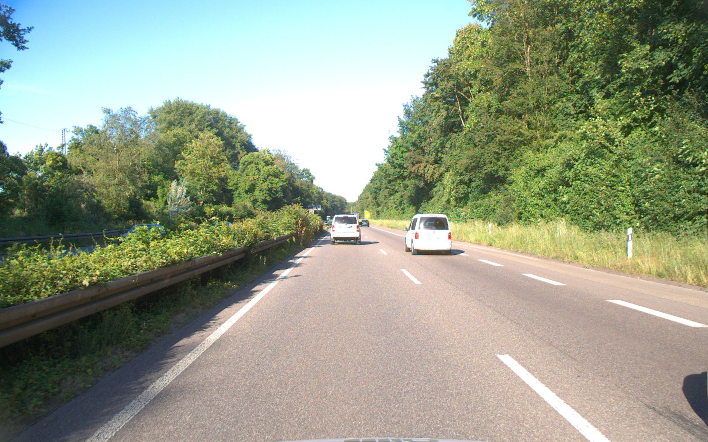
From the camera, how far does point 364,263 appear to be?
807 inches

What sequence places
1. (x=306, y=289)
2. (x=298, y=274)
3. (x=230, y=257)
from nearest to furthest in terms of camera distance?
(x=306, y=289), (x=230, y=257), (x=298, y=274)

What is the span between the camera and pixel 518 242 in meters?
29.7

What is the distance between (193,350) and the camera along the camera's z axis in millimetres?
6931

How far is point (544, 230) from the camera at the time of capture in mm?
28227

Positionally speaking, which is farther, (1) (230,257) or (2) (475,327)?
(1) (230,257)

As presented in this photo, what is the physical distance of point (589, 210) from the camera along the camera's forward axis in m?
27.4

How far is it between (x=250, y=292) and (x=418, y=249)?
45.8 feet

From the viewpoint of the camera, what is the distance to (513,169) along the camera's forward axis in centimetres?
3963

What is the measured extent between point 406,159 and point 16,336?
75.4 meters

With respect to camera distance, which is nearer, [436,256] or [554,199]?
[436,256]

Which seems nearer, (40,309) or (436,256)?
(40,309)

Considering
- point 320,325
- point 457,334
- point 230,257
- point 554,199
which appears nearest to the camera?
point 457,334

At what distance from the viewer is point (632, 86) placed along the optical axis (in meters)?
27.0

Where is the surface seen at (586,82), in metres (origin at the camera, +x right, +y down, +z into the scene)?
(13.12, -7.46, 34.51)

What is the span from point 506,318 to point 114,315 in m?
5.79

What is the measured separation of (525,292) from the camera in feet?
42.2

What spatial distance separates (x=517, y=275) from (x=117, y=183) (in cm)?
5202

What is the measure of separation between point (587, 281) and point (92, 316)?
12.4 meters

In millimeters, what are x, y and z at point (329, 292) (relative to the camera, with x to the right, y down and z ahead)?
(-647, 1507, 12598)

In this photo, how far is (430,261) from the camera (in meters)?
21.5

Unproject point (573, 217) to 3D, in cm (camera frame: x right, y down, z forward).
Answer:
(1040, 2, 2903)

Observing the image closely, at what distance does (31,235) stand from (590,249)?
3144cm
